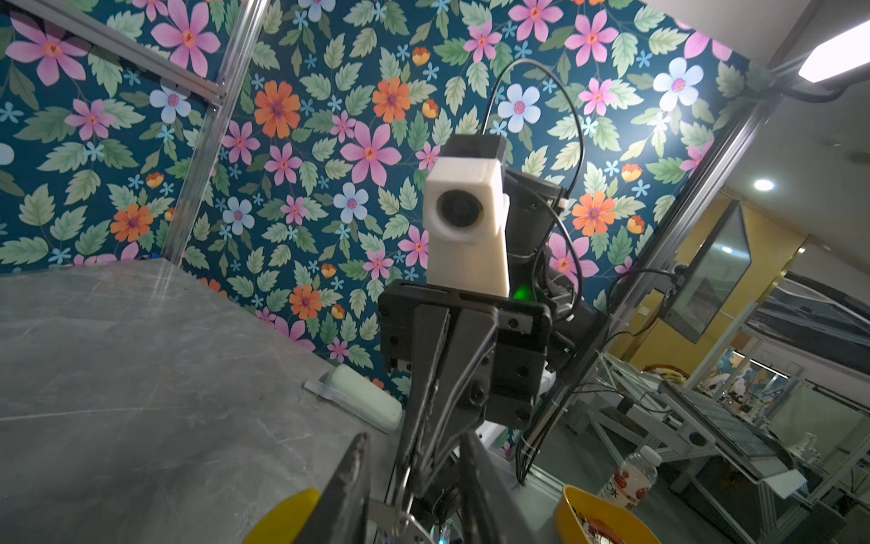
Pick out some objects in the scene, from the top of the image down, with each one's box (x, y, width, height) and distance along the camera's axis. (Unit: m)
black monitor: [663, 200, 89, 143]; 0.554 m
plastic bottle: [598, 446, 64, 65]; 0.714 m
yellow object: [554, 486, 107, 58]; 0.670 m

